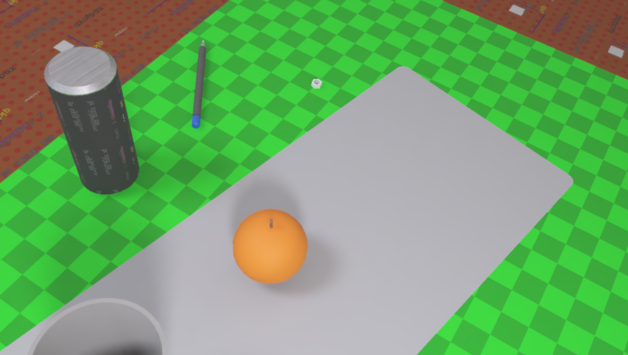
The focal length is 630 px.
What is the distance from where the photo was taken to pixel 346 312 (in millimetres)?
514

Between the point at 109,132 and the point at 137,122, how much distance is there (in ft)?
0.394

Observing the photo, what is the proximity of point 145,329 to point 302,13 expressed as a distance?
46.7 cm

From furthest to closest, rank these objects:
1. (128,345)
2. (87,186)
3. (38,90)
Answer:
1. (38,90)
2. (87,186)
3. (128,345)

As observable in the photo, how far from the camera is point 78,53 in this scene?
0.484 metres

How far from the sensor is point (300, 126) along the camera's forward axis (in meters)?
0.637

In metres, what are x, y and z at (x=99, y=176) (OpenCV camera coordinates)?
(-0.185, -0.001, 0.540)

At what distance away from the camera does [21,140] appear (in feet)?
5.525

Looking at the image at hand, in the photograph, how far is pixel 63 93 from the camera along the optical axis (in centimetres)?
46.3

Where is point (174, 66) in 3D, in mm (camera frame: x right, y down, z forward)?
(-151, -120, 676)

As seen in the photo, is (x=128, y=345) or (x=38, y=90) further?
(x=38, y=90)

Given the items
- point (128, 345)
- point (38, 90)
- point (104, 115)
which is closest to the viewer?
point (128, 345)

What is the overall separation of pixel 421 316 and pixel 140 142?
31.1 cm

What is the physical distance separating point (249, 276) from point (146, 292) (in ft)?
0.285

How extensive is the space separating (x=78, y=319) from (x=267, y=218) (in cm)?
16.4

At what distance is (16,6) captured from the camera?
6.619 feet

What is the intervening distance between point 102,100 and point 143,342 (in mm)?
186

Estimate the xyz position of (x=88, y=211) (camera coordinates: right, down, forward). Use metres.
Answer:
(-0.199, 0.030, 0.554)

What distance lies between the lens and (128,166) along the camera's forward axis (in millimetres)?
551

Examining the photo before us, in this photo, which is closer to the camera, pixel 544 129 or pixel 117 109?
pixel 117 109

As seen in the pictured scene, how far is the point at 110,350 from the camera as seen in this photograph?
0.427 metres

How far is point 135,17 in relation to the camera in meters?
2.030
